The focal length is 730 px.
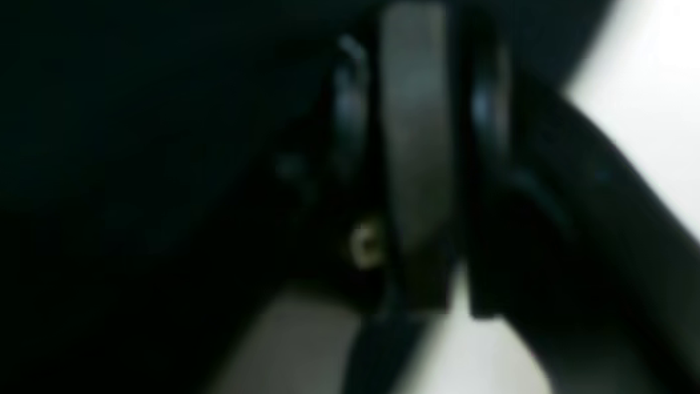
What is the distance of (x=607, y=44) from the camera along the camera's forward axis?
125 millimetres

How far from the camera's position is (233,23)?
13.0cm

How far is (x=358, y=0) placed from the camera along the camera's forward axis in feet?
0.42

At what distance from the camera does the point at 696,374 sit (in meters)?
0.06

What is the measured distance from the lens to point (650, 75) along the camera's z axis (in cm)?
12.8

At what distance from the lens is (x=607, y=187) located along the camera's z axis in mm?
75

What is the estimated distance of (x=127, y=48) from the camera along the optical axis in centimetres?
13.1

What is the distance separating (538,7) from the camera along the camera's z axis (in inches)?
4.78
